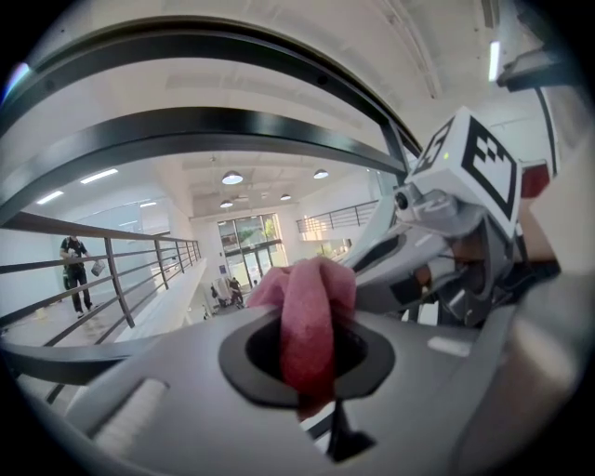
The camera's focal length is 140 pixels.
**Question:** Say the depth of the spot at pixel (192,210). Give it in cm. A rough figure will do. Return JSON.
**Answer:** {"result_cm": 557}

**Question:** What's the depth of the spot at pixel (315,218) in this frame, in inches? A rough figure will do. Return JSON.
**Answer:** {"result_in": 280}

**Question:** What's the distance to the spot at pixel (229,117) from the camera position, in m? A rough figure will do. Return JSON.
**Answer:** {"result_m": 0.12}

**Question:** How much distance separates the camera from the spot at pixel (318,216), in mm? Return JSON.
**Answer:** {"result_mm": 6913}

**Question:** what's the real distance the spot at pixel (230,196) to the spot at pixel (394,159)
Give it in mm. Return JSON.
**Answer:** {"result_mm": 7429}

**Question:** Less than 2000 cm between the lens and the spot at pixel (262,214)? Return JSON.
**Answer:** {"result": true}

